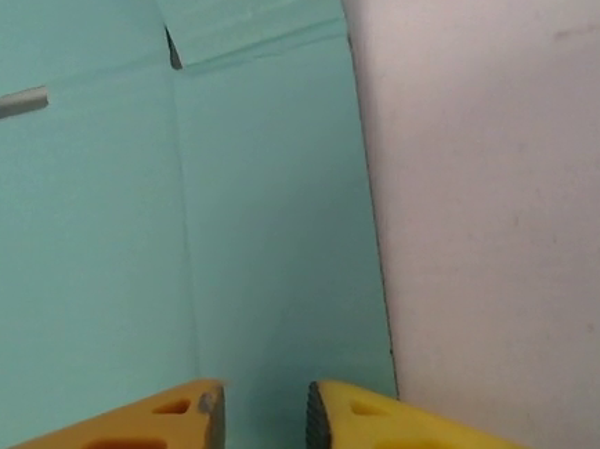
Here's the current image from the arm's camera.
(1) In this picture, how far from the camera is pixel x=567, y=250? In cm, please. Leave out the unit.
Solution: 8.6
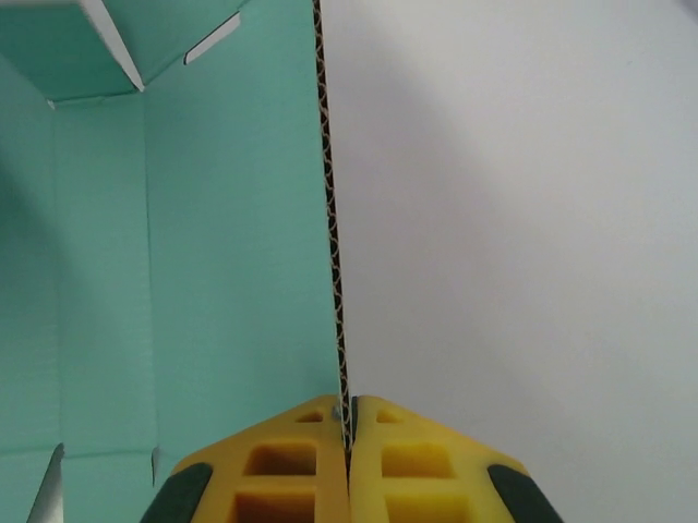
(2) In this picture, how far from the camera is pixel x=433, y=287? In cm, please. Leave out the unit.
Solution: 23.9
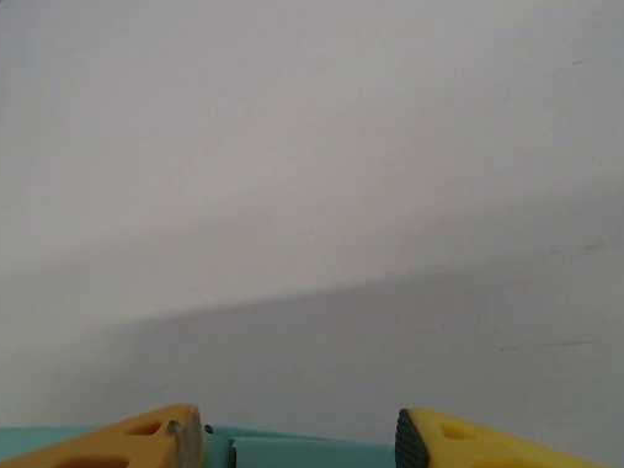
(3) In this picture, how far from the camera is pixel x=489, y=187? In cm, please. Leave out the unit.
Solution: 19.4
